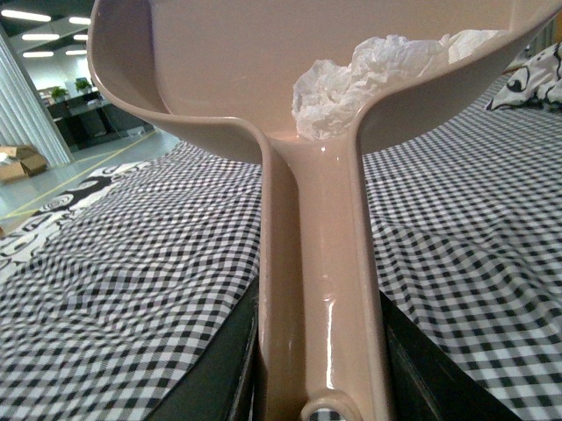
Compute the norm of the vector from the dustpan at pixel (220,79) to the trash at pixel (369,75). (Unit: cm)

8.9 centimetres.

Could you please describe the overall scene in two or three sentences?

A beige plastic scoop with a handle is held close to the camera, with crumpled white paper or tissue in it. Behind it is a broad surface covered with black and white checked cloth. An indoor space with bright ceiling lights is visible in the upper left.

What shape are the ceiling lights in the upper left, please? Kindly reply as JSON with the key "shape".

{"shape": "long, thin bars"}

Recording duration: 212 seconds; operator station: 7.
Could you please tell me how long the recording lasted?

212 seconds

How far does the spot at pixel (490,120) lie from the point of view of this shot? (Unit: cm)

97.1 centimetres.

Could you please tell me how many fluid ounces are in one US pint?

There are 16 US fluid ounces in one US pint.

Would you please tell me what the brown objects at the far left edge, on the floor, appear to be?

Cardboard boxes

